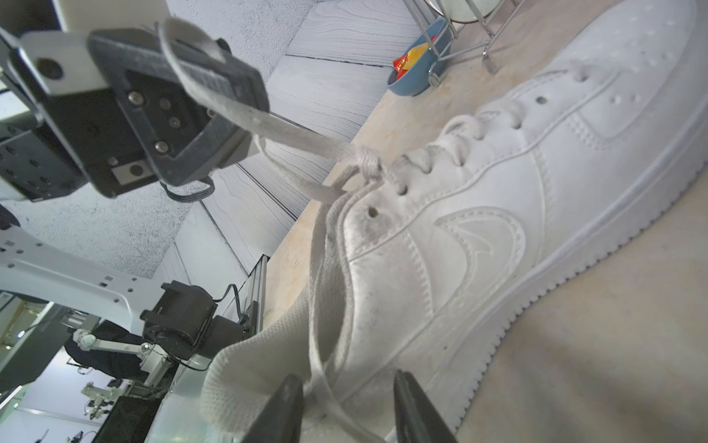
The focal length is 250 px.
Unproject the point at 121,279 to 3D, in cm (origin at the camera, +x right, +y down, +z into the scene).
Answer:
(-32.0, 5.6, 34.8)

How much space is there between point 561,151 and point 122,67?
0.181 m

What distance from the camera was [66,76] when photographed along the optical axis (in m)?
0.107

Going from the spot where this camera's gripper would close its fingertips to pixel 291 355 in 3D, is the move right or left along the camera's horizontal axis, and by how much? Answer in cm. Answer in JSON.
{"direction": "left", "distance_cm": 3.2}

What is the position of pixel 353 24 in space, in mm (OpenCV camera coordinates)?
(12, -465, 583)

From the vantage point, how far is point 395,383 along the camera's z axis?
8.8 cm

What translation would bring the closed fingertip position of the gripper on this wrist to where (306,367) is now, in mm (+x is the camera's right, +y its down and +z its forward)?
(-24, 17, 42)

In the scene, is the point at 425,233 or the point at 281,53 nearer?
the point at 425,233

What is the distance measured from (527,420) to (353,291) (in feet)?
0.312

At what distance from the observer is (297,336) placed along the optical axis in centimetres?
14.0

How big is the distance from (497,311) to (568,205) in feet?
0.165

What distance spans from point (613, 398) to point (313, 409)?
11.0 centimetres

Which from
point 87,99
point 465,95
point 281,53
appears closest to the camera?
point 87,99

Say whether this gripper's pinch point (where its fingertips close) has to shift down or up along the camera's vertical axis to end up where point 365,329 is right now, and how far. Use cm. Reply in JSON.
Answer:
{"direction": "up", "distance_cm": 2.0}

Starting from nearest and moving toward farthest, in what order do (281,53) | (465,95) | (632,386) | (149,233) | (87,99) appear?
(632,386)
(87,99)
(465,95)
(281,53)
(149,233)

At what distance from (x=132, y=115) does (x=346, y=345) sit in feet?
0.463

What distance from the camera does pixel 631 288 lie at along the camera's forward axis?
0.332 feet

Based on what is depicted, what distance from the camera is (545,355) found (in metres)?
0.112

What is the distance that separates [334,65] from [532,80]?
607mm

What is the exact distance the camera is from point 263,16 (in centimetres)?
54.0

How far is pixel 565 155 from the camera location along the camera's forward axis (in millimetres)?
91

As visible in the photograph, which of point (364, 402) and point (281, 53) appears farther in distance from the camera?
point (281, 53)

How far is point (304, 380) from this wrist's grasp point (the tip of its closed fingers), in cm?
5.0

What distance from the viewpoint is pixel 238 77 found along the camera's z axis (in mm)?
85

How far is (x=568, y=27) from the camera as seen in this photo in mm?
207

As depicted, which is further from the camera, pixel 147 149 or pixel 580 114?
pixel 147 149

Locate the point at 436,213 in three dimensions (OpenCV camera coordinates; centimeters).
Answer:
(3.3, -0.8, 9.2)
